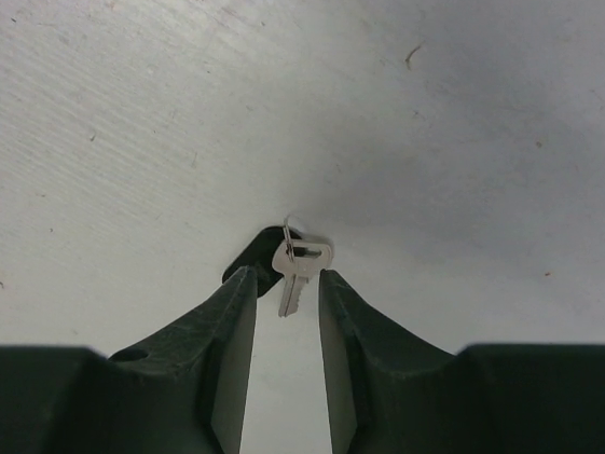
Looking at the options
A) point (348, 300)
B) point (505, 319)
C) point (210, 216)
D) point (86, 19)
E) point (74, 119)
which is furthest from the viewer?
point (505, 319)

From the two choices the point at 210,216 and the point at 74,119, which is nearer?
the point at 74,119

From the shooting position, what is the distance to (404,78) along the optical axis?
5.30 inches

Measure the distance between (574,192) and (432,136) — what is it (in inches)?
2.30

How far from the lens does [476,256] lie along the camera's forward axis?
0.583 ft

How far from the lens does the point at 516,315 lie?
7.80 inches

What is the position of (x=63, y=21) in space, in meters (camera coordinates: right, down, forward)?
(-0.076, -0.065, 0.131)

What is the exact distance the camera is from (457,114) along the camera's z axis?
0.141 m

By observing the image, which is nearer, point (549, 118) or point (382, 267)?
point (549, 118)

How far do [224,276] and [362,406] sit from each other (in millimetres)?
141

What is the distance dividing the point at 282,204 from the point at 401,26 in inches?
3.03

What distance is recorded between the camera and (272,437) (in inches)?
11.60

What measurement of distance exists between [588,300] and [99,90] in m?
0.217

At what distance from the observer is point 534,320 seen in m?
0.199

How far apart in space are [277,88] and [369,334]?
8.9 centimetres

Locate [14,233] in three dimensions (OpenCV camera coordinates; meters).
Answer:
(-0.133, 0.003, 0.192)

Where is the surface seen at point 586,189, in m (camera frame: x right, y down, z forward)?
(0.103, -0.014, 0.154)

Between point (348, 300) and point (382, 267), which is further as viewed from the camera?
point (382, 267)

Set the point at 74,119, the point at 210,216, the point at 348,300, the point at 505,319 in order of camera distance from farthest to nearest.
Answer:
1. the point at 505,319
2. the point at 210,216
3. the point at 74,119
4. the point at 348,300

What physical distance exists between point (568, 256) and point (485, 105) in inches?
3.13

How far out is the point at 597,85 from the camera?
0.131 metres

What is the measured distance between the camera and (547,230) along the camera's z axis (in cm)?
16.6

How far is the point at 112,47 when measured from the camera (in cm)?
13.6
